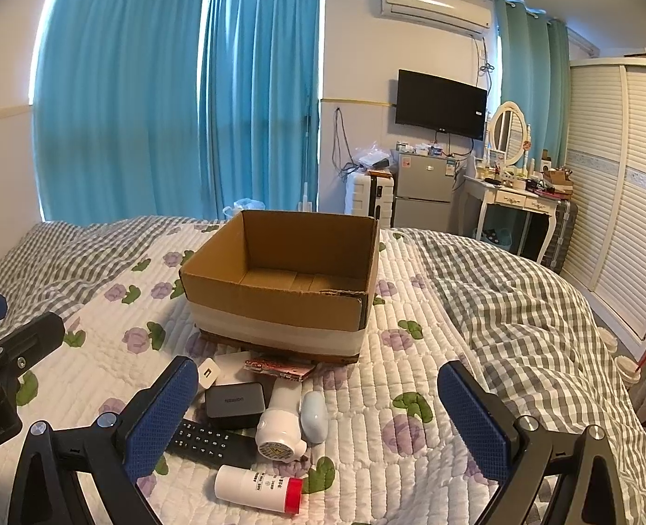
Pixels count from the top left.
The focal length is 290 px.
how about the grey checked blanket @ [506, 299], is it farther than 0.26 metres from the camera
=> yes
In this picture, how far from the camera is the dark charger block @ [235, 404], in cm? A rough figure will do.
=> around 27 centimetres
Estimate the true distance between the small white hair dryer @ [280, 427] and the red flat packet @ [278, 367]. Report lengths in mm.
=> around 84 millimetres
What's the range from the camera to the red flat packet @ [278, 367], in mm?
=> around 307 millimetres
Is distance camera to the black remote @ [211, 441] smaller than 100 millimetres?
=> no
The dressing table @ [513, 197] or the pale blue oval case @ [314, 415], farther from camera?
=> the dressing table
